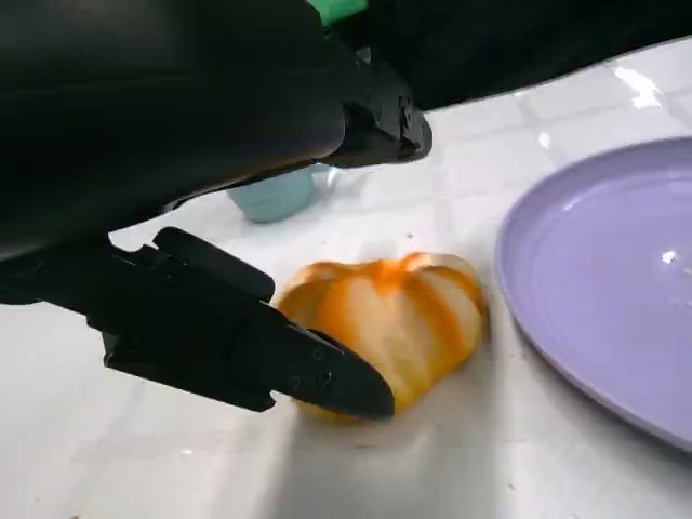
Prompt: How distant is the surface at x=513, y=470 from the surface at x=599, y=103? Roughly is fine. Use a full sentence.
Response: Going straight from the surface at x=599, y=103 to the surface at x=513, y=470 covers 13 inches.

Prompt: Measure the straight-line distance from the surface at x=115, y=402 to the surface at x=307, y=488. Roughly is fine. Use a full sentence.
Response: In the real scene, the surface at x=115, y=402 and the surface at x=307, y=488 are separated by 5 inches, point to point.

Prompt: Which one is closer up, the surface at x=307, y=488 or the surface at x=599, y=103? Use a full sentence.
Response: For the surface at x=307, y=488 versus the surface at x=599, y=103, closer to the camera is the surface at x=307, y=488.

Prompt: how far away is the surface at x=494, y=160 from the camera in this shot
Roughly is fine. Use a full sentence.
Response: Looking through the camera, the surface at x=494, y=160 is about 13 inches away.

